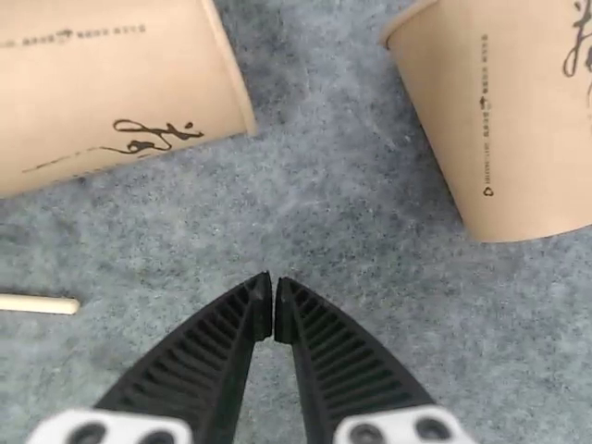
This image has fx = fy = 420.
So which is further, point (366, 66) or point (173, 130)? Point (366, 66).
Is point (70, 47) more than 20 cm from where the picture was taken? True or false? False.
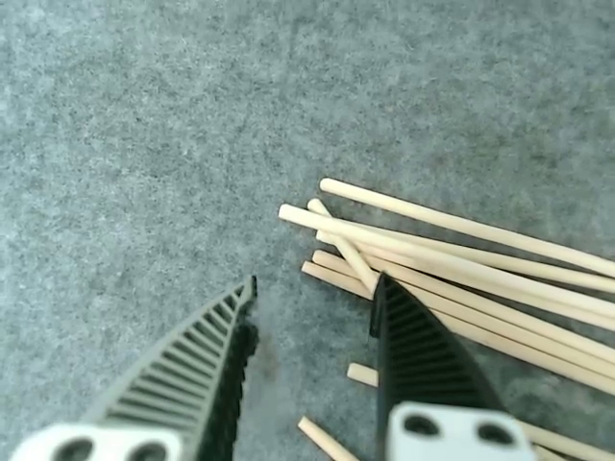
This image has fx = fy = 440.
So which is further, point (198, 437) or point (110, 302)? Point (110, 302).
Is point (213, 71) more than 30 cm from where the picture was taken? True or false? False.
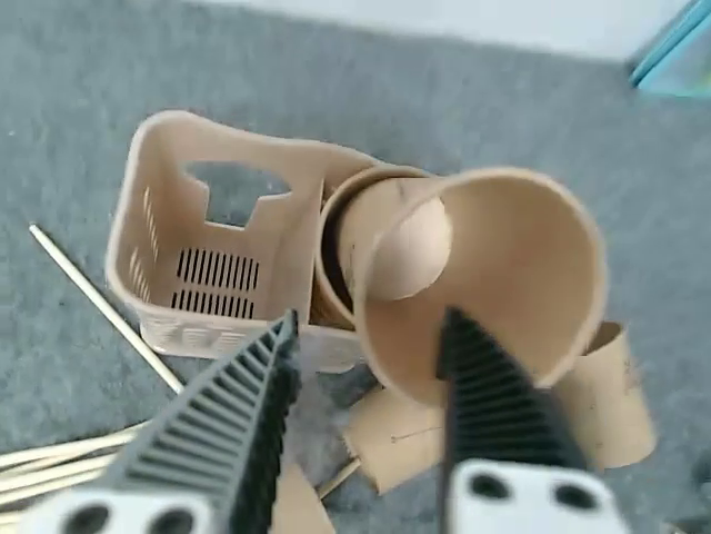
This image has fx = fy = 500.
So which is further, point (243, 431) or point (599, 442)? Point (599, 442).
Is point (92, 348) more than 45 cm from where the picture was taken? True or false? False.
